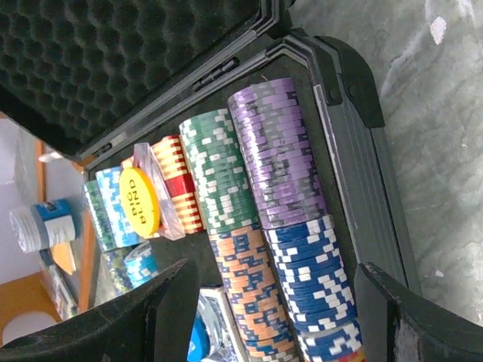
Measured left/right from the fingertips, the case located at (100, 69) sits fourteen centimetres to the left.
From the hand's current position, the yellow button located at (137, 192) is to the left.
